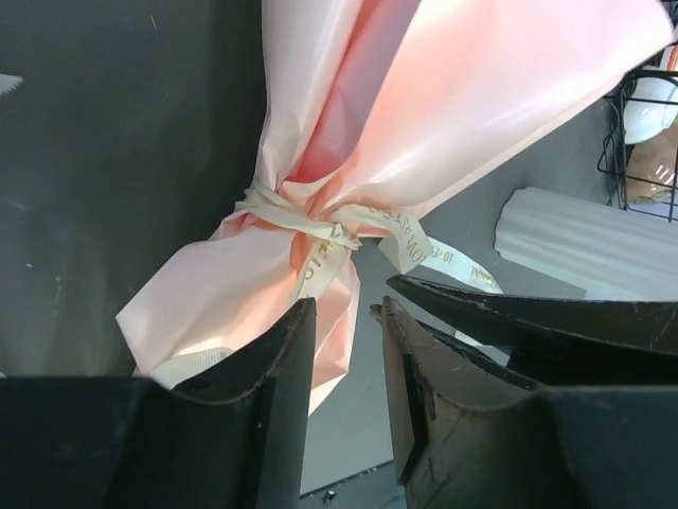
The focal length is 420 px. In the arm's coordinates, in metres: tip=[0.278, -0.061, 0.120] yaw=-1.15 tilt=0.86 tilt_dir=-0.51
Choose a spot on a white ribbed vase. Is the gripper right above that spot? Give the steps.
White ribbed vase: at (591, 246)
Going straight down, the gripper lands at: (282, 272)
Gap right in the picture: about 0.312 m
Gap up in the picture: about -0.067 m (as if seen from straight overhead; perspective puts the point's pixel above the landing spot)
Picture right, in the arm's axes = (cos(yaw), sin(yaw)) = (cos(-1.15), sin(-1.15)) = (0.408, -0.913)
Picture up, in the arm's axes = (-sin(yaw), cos(yaw)) = (0.913, 0.408)
Move = gap right * picture right + gap up * picture up = 0.312 * (0.408, -0.913) + (-0.067) * (0.913, 0.408) = (0.066, -0.312) m
Goal = tip + move = (0.278, -0.061) + (0.066, -0.312) = (0.344, -0.373) m
Distance to move = sqrt(0.066^2 + (-0.312)^2) = 0.319 m
Lined up (within 0.02 m)? 0.319 >= 0.02, so no
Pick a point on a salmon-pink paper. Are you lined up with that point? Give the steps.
Salmon-pink paper: at (400, 100)
Going straight down, the gripper lands at: (282, 272)
Gap right in the picture: about 0.048 m
Gap up in the picture: about 0.068 m
Picture right, in the arm's axes = (cos(yaw), sin(yaw)) = (cos(-1.15), sin(-1.15)) = (0.408, -0.913)
Picture up, in the arm's axes = (-sin(yaw), cos(yaw)) = (0.913, 0.408)
Move = gap right * picture right + gap up * picture up = 0.048 * (0.408, -0.913) + 0.068 * (0.913, 0.408) = (0.082, -0.016) m
Goal = tip + move = (0.278, -0.061) + (0.082, -0.016) = (0.360, -0.077) m
Distance to move = sqrt(0.082^2 + (-0.016)^2) = 0.084 m
Lined up (within 0.02 m)? 0.084 >= 0.02, so no
